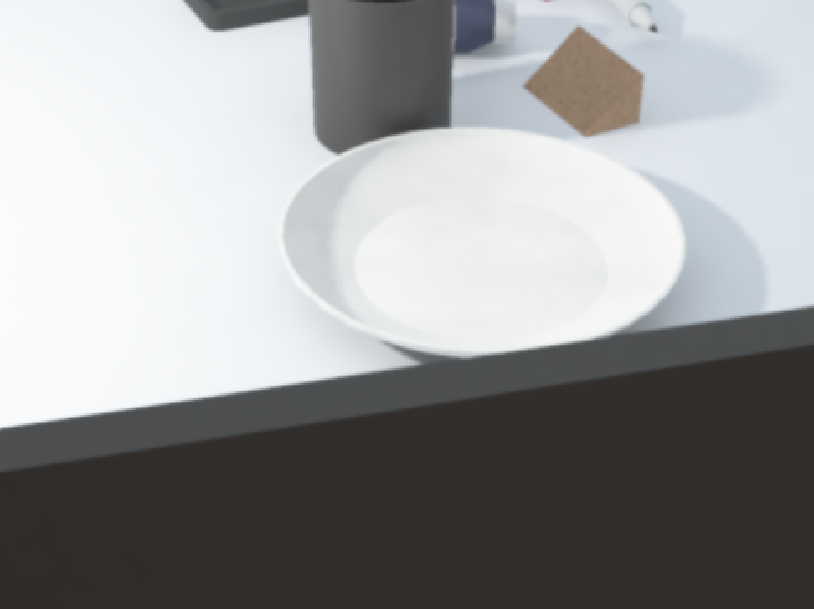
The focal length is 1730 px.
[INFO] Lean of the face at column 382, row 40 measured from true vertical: 0°
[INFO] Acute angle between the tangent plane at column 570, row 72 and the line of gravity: 50°
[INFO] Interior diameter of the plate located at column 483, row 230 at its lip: 8 inches
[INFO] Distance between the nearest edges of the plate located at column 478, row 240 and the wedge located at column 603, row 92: 2 inches
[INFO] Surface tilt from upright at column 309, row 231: 60°
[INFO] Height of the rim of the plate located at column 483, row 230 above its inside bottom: 1 inch
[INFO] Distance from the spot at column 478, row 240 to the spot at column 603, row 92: 6 inches
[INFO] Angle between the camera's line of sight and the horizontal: 36°
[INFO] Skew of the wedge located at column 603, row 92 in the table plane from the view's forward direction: 29°
